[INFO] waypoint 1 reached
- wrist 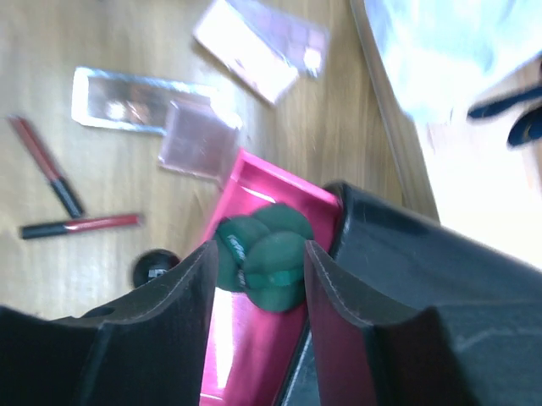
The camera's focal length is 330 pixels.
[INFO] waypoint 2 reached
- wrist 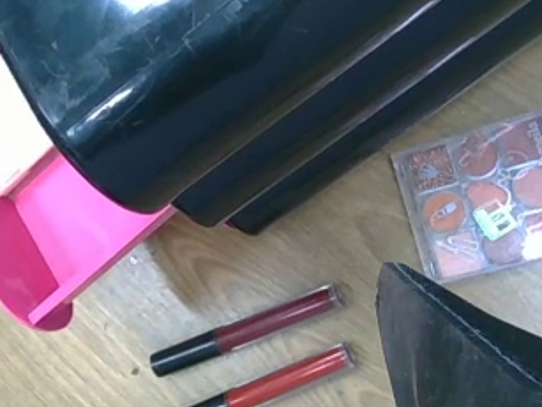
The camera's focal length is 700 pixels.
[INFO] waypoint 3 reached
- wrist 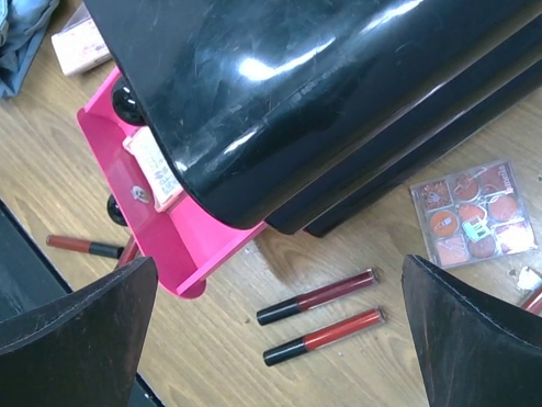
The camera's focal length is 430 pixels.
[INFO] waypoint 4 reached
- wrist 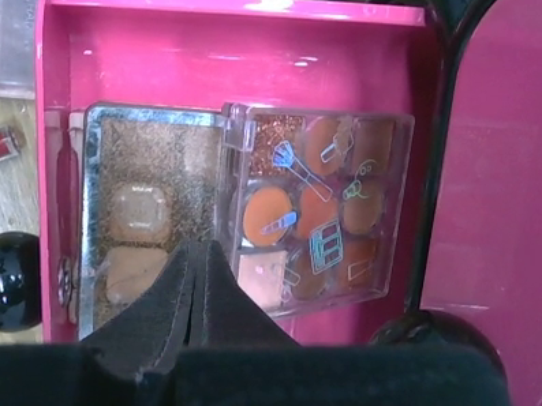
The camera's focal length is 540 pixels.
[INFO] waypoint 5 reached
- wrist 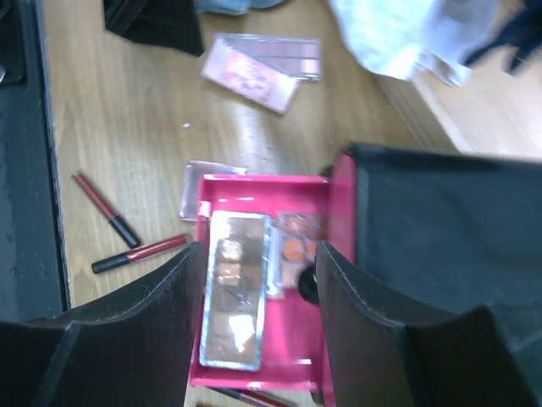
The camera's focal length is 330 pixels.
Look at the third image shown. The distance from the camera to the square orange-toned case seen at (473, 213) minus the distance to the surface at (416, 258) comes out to 162 mm.
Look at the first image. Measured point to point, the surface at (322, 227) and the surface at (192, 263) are 135 mm apart.
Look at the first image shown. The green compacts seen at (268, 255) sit 207 mm from the camera.
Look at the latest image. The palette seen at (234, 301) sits 279 mm from the camera.
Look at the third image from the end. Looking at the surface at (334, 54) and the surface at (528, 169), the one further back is the surface at (528, 169).
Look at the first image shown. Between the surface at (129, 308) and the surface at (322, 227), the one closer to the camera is the surface at (129, 308).
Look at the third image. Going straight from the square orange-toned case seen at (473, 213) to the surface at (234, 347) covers 223 mm.
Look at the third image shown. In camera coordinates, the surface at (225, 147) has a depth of 181 mm.
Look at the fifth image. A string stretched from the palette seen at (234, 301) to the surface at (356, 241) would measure 129 mm.
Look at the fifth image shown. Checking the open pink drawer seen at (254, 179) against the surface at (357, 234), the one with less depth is the surface at (357, 234).
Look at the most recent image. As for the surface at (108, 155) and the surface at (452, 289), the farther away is the surface at (108, 155).
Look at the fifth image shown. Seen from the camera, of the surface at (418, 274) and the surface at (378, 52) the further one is the surface at (378, 52).
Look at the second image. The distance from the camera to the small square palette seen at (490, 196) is 332 mm.
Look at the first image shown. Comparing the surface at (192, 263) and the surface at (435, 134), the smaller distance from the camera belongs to the surface at (192, 263).
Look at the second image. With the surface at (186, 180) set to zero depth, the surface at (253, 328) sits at 139 mm.
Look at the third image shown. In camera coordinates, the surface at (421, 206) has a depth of 316 mm.
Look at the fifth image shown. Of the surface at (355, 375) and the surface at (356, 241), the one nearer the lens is the surface at (355, 375).
